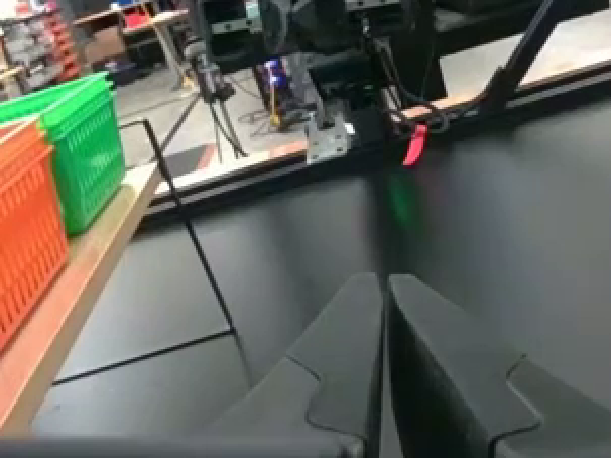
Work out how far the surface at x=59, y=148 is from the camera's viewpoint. It's about 392 mm away.
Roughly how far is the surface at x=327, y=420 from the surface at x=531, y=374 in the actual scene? Roughly 24 mm in a straight line.
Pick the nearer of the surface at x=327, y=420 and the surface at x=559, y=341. Going with the surface at x=327, y=420.
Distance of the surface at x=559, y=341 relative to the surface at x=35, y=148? The distance is about 327 mm.
